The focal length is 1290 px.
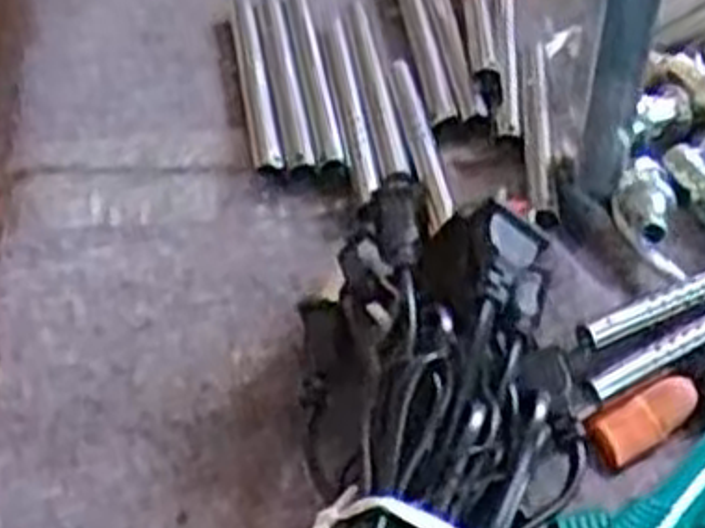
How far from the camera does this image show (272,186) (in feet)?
1.49

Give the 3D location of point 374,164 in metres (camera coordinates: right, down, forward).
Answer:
(0.008, -0.037, 0.482)

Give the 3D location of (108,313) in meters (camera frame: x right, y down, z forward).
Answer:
(-0.079, 0.016, 0.433)

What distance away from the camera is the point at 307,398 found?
41.3cm

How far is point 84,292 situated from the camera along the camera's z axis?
0.44 metres

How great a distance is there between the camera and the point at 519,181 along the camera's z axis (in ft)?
1.58

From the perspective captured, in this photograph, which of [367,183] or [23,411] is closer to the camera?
[23,411]

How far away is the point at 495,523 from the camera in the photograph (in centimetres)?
36.3

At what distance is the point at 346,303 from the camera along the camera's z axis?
0.42 meters

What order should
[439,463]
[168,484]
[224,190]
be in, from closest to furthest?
[439,463], [168,484], [224,190]

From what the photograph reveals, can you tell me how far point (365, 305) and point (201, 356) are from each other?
0.06m

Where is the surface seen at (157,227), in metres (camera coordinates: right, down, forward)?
(-0.066, -0.012, 0.447)

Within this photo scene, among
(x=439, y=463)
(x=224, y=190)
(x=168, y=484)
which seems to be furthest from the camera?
(x=224, y=190)

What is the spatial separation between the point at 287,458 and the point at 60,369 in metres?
0.08

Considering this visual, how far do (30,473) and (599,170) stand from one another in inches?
8.48

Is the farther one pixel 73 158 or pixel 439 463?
pixel 73 158

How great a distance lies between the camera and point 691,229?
0.47 meters

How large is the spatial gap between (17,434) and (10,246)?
0.08m

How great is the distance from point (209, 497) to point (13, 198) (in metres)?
0.14

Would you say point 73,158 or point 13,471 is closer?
point 13,471

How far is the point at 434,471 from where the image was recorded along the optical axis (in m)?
0.35

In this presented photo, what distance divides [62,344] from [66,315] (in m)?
0.01

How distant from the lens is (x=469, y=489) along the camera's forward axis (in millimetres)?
358
